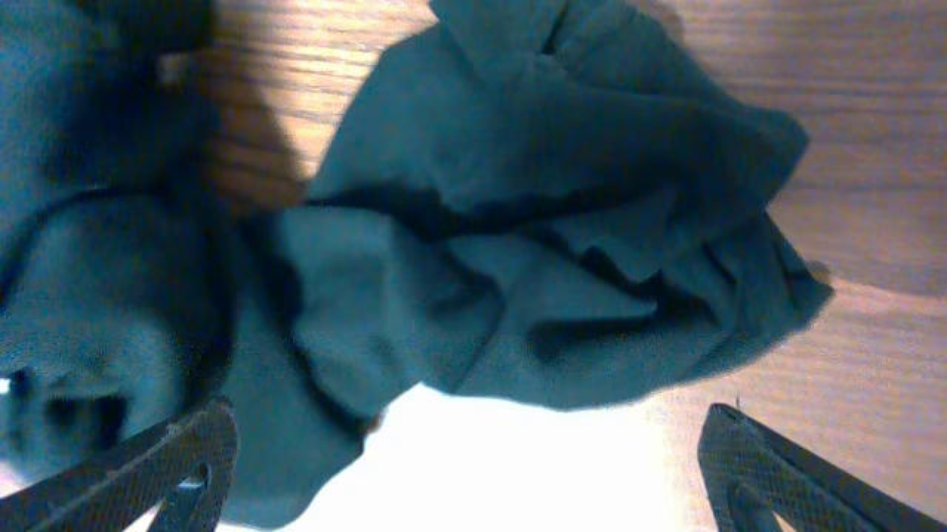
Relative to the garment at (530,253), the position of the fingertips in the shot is lower.
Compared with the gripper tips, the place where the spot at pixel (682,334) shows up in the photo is higher.
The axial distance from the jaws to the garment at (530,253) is 7.6 cm.
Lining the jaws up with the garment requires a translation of 2.0 cm right and 0.8 cm up.
